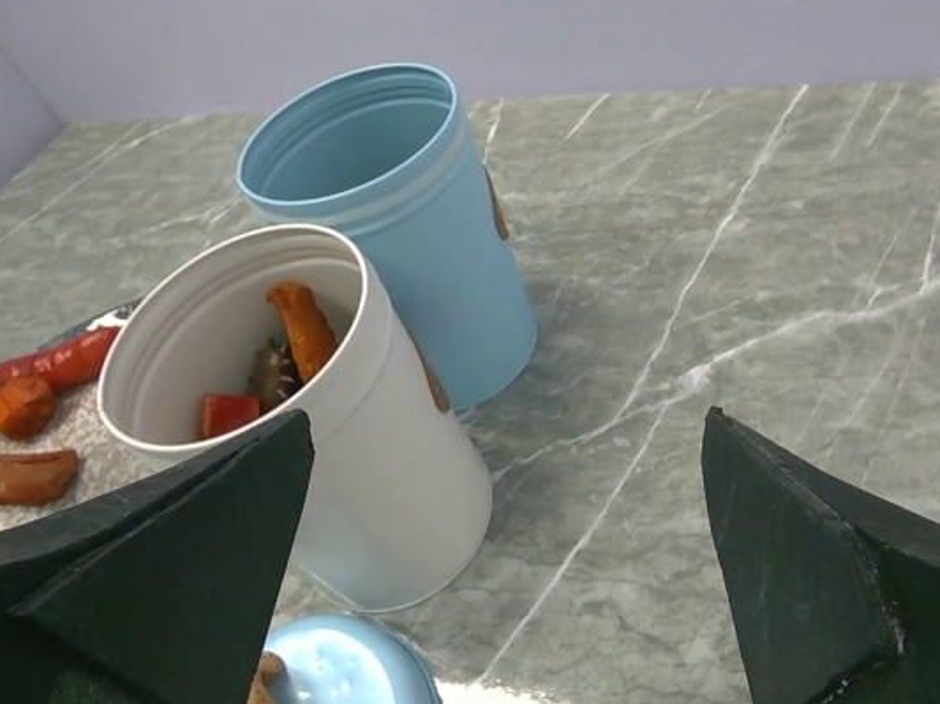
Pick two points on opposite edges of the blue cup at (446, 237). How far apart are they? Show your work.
Actual size ~ 17.5 cm
Edges: (301, 95), (537, 326)
Size in pixels = sqrt((537 - 301)**2 + (326 - 95)**2) = 330 px
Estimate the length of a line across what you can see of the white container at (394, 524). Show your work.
Actual size ~ 17.9 cm
Edges: (157, 286), (487, 519)
Size in pixels = sqrt((487 - 157)**2 + (519 - 286)**2) = 404 px
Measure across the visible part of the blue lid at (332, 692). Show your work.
Actual size ~ 6.8 cm
Edges: (272, 692), (436, 692)
Size in pixels = 436 - 272 = 164 px
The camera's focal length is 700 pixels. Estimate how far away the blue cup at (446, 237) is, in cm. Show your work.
Depth = focal length * actual size / size in pixels = 700 * 17.5 / 330 = 37.1 cm
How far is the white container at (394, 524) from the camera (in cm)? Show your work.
Depth = focal length * actual size / size in pixels = 700 * 17.9 / 404 = 31.0 cm
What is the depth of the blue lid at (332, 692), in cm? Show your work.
Depth = focal length * actual size / size in pixels = 700 * 6.8 / 164 = 29.0 cm
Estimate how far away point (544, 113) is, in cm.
56.2
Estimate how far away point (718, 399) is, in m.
0.358
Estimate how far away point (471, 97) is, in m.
0.604
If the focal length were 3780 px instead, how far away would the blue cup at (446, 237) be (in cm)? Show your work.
Depth = focal length * actual size / size in pixels = 3780 * 17.5 / 330 = 200.5 cm
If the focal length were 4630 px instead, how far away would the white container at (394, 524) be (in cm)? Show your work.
Depth = focal length * actual size / size in pixels = 4630 * 17.9 / 404 = 205.1 cm
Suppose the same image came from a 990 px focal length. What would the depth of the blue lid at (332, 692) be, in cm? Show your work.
Depth = focal length * actual size / size in pixels = 990 * 6.8 / 164 = 41.0 cm
